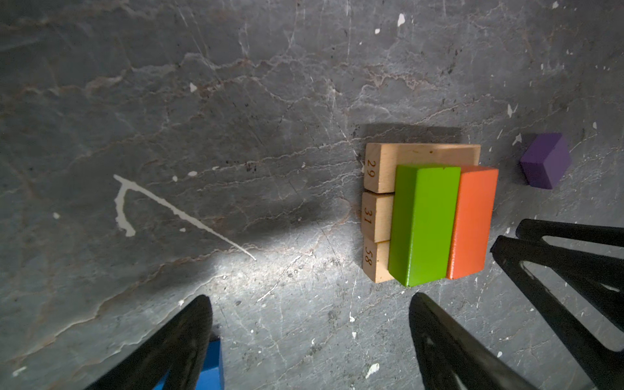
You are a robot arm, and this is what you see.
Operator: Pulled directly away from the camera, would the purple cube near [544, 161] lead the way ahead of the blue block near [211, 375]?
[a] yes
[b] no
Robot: a
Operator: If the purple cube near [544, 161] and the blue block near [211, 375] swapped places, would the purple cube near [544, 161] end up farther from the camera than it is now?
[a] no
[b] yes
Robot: a
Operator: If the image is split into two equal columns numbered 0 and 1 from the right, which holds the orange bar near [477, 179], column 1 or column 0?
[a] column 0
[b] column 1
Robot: a
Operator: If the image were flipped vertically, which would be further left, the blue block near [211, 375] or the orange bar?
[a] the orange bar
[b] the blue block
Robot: b
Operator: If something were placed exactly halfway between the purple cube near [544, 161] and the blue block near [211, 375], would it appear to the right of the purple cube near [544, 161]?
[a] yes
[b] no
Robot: b
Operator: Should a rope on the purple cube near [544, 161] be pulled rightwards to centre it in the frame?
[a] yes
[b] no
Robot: b
